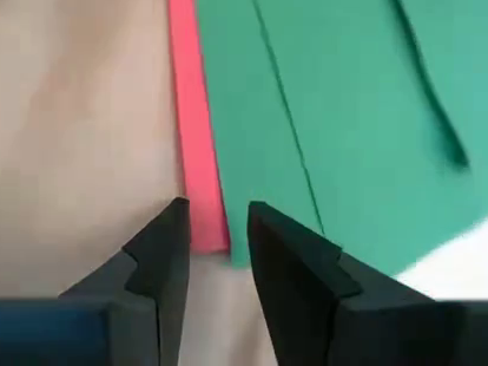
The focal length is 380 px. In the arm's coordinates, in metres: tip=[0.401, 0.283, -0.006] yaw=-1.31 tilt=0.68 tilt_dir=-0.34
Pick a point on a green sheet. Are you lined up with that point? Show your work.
Green sheet: at (262, 172)
Where the gripper would land if lowered straight down: (218, 220)
Error right in the picture ≈ 0.016 m
Error up in the picture ≈ 0.015 m
Picture right, in the arm's axes = (cos(yaw), sin(yaw)) = (cos(-1.31), sin(-1.31)) = (0.258, -0.966)
Picture up, in the arm's axes = (-sin(yaw), cos(yaw)) = (0.966, 0.258)
Move = error right × picture right + error up × picture up = 0.016 × (0.258, -0.966) + 0.015 × (0.966, 0.258) = (0.019, -0.012) m
New position = tip + move = (0.401, 0.283) + (0.019, -0.012) = (0.420, 0.271) m
Length of the move = √(0.019² + (-0.012)²) = 0.022 m
Lined up (within 0.02 m)? 0.022 ≥ 0.02, so no
